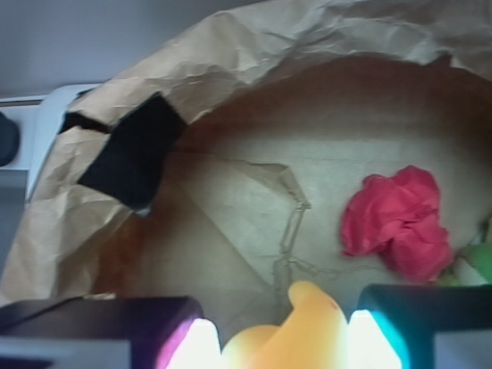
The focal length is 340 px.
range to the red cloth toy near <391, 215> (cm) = 14.9
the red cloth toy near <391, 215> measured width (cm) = 4.6
